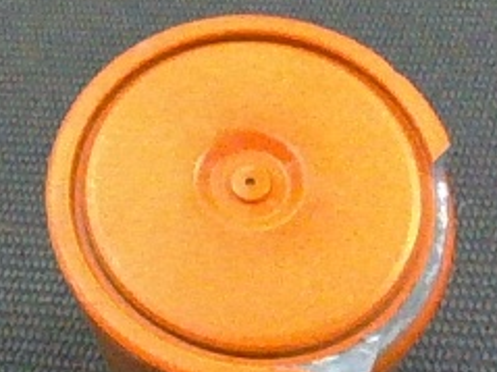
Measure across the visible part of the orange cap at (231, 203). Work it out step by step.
Physical span ≈ 4.2 cm
Endpoints: (48, 203), (441, 203)
Span in pixels = 441 − 48 = 393 px
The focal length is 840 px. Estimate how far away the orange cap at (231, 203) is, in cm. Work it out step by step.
Distance from the camera = focal length × physical span / span in pixels = 840 × 4.2 / 393 = 9.0 cm
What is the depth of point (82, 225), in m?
0.090
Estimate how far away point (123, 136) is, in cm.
9.4
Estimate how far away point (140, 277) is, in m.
0.084
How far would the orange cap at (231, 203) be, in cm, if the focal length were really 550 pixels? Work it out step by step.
Distance from the camera = focal length × physical span / span in pixels = 550 × 4.2 / 393 = 5.9 cm
